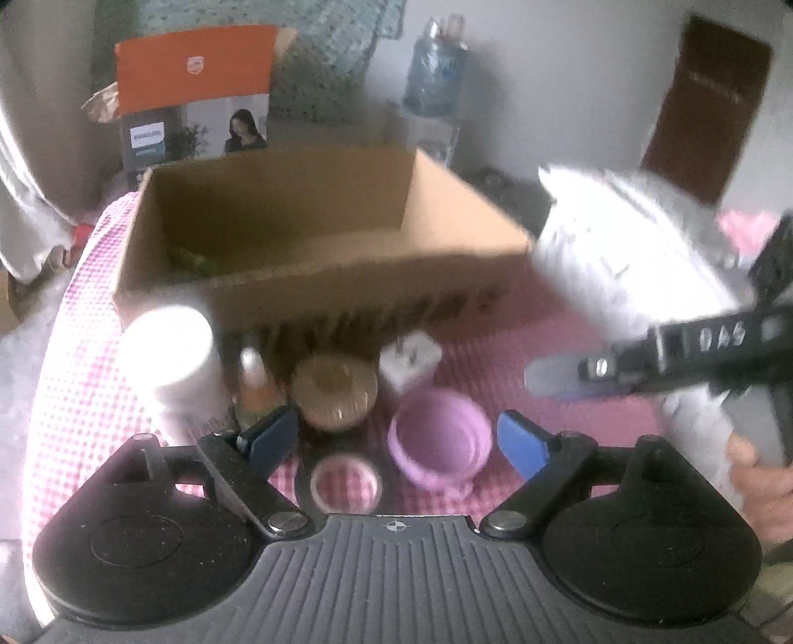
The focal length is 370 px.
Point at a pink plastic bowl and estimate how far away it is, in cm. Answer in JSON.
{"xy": [439, 434], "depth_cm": 25.6}
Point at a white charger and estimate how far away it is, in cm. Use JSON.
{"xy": [409, 363], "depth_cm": 24.2}
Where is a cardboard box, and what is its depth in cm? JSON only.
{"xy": [323, 242], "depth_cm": 41.3}
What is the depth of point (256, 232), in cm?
37.8
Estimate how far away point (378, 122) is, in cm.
157.4
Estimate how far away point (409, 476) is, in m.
0.222
